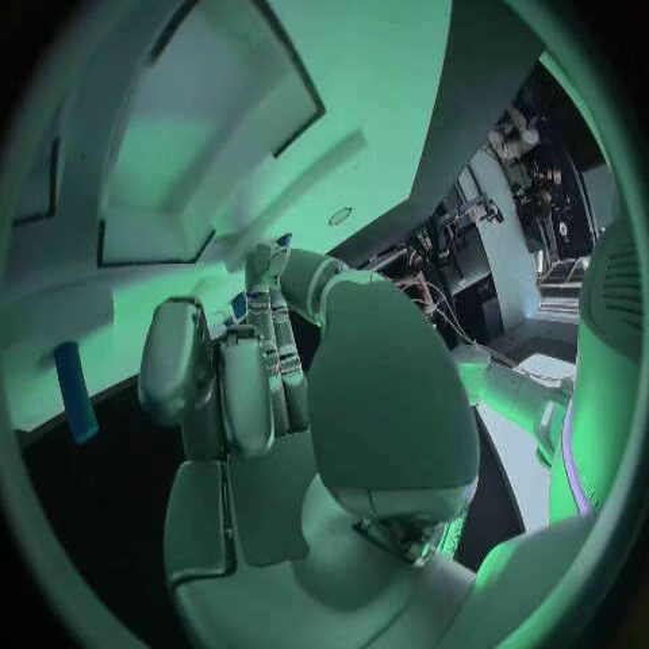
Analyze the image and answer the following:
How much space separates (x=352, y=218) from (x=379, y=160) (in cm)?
7.2

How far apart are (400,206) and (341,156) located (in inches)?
7.38

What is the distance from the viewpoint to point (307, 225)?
0.13m

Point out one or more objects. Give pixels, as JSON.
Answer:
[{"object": "blue peg", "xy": [76, 391]}]

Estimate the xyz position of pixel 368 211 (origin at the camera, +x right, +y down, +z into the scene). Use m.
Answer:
(0.052, -0.096, 0.179)

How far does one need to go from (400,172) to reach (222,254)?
6.05 inches

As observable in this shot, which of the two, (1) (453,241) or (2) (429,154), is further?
(1) (453,241)

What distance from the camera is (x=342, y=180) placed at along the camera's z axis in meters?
0.10

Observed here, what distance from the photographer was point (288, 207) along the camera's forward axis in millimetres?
100

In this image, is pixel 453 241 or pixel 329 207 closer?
pixel 329 207

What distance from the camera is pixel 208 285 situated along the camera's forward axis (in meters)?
0.13

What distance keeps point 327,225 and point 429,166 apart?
124mm

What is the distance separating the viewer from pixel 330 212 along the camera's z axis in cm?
13.5

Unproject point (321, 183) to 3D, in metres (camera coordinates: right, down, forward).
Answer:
(0.000, -0.065, 0.094)

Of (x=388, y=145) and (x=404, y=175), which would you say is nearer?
(x=388, y=145)

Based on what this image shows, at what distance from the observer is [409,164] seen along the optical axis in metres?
0.12

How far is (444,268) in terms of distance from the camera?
0.49m

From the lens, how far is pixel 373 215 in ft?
0.67
